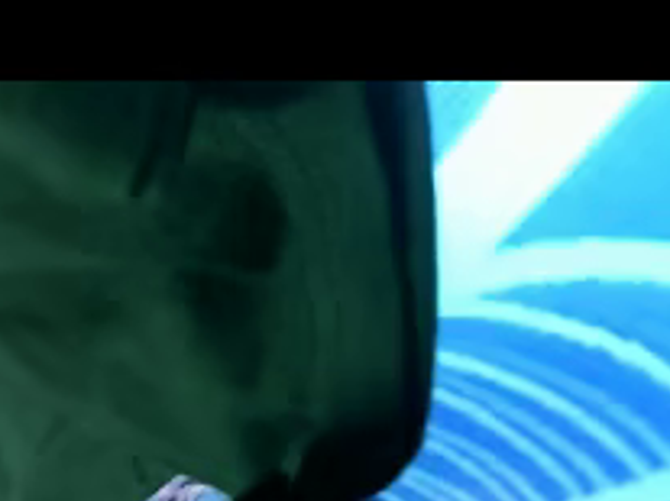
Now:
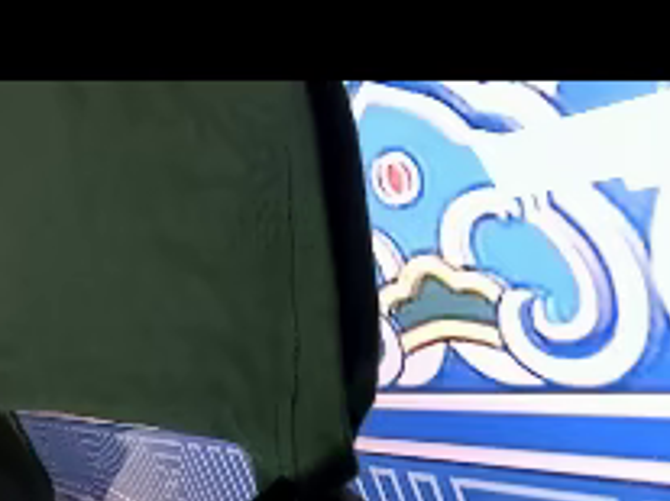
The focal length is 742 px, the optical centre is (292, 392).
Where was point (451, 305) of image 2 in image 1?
out of view
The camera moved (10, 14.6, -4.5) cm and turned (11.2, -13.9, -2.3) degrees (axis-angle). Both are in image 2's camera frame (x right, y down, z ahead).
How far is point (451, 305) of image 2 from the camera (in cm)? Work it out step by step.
Same point in image 1: out of view, so can't triangulate
Depth by eye ≈ 16.3 cm
